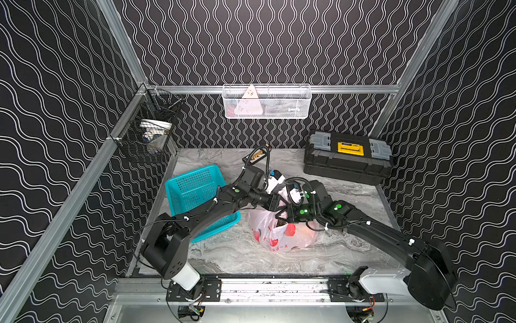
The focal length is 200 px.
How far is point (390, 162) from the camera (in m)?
0.935
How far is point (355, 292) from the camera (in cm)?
66.3
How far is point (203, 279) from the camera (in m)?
0.673
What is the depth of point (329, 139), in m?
1.034
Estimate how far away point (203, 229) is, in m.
0.519
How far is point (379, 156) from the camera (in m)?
0.957
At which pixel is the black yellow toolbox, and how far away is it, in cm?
(373, 157), 95.5 cm
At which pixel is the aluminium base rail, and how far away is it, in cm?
(249, 291), 76.9 cm
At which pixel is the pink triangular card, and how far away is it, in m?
(243, 106), 0.889 m
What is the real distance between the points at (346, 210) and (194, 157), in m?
0.918
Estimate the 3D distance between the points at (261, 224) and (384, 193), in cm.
73.4
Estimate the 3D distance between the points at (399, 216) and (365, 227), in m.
0.603
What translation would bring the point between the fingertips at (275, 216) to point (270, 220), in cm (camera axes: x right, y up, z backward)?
-1.5, -2.0, -2.2
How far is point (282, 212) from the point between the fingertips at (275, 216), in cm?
3.9
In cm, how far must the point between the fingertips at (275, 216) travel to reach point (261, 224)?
7.3
